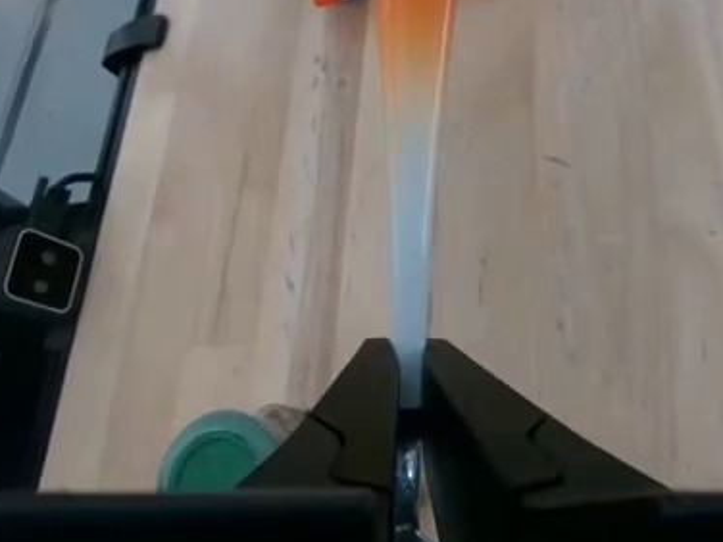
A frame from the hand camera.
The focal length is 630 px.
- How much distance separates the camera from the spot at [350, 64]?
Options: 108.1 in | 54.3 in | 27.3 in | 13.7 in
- 13.7 in
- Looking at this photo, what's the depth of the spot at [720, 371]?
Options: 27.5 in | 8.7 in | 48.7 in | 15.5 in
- 8.7 in
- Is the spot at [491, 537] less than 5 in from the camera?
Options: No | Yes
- Yes
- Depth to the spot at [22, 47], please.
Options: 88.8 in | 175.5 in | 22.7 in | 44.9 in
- 88.8 in
